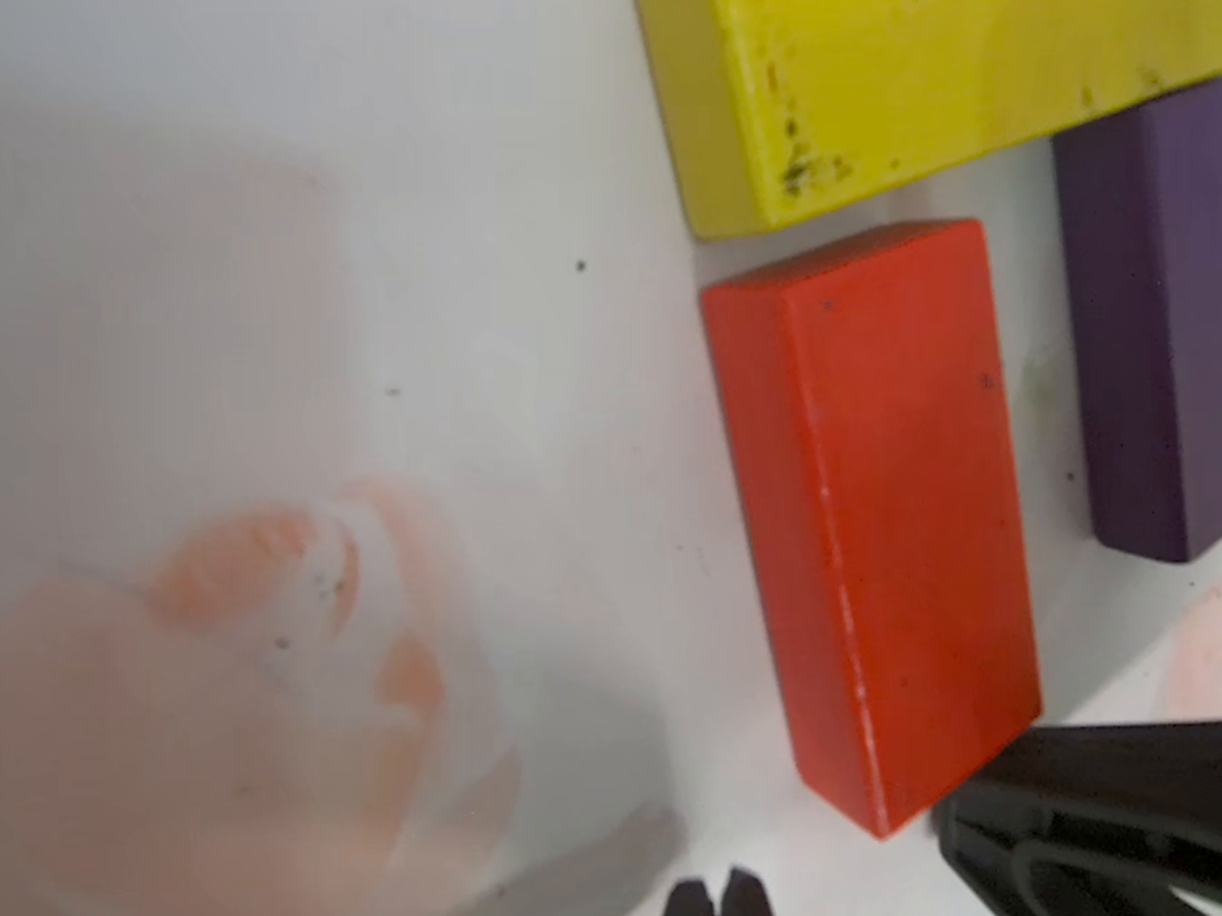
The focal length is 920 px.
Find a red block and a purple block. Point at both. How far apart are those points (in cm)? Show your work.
Red block: pixel (876, 518), depth: about 9.6 cm
Purple block: pixel (1166, 318), depth: about 12.2 cm
Gap across the image: about 4.8 cm
Depth gap = 12.2 - 9.6 = 2.6 cm
Straight-line distance = sqrt(gap across the image^2 + depth gap^2) = sqrt(4.8^2 + 2.6^2) = 5.5 cm
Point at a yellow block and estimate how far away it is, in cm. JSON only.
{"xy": [963, 23], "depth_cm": 9.6}
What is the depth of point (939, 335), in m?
0.097
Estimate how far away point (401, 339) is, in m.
0.083
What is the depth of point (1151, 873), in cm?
10.9
